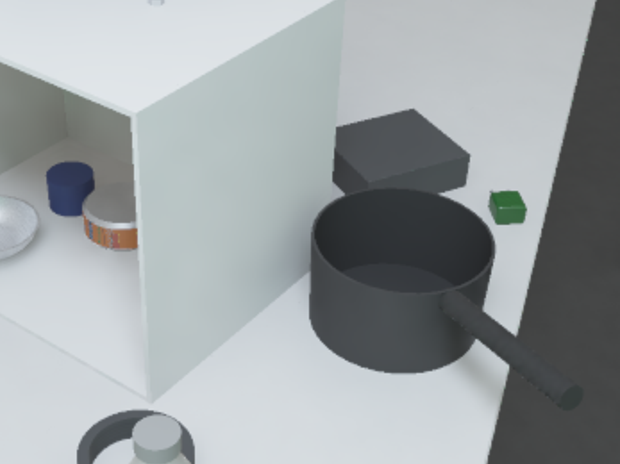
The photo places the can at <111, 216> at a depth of 1.110 meters.
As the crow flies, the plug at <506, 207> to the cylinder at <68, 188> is 0.469 meters.
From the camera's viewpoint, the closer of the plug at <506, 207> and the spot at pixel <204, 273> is the spot at pixel <204, 273>.
